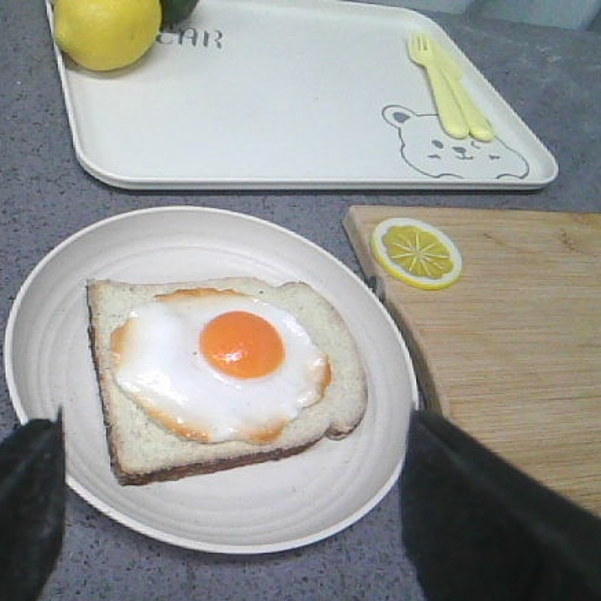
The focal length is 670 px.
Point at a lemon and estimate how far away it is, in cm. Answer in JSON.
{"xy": [108, 26], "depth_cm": 46.3}
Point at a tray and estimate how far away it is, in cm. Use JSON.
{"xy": [298, 97], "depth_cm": 55.6}
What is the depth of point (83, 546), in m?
0.277
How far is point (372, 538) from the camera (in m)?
0.309
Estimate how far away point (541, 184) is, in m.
0.537
